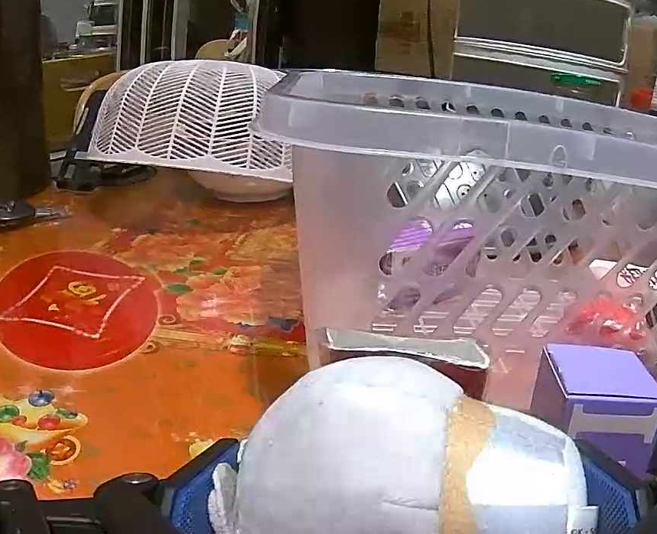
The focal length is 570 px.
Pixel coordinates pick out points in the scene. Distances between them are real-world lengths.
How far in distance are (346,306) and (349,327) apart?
1.0cm

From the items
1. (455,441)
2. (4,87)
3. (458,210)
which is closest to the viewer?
(455,441)

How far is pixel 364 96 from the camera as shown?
34.8 centimetres

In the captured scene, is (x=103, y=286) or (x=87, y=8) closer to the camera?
(x=103, y=286)

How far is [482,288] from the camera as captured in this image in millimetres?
215

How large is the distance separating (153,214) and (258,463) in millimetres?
419

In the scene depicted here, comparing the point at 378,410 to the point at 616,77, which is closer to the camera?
the point at 378,410

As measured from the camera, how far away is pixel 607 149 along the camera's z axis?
177 millimetres

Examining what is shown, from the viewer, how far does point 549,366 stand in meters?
0.192

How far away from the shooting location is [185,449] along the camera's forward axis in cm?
22.4

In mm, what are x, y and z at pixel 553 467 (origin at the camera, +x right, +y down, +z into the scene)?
(46, 41, 105)

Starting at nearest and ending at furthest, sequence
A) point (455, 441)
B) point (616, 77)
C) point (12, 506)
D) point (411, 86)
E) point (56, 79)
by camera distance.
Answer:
point (12, 506) < point (455, 441) < point (411, 86) < point (616, 77) < point (56, 79)

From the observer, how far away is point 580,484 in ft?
0.337

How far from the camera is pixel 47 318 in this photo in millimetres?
320

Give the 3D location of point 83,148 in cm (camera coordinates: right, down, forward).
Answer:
(-26.9, -13.2, 57.4)

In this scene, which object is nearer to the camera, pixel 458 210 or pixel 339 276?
pixel 458 210

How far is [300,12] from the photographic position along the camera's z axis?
4.226 ft

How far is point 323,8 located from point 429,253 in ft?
4.236

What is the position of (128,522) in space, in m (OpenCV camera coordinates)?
(-0.034, 0.041, 0.084)

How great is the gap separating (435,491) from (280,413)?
1.48 inches

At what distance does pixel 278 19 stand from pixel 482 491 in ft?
4.360

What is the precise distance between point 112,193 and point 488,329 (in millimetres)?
448

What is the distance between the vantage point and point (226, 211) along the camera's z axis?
0.508 metres
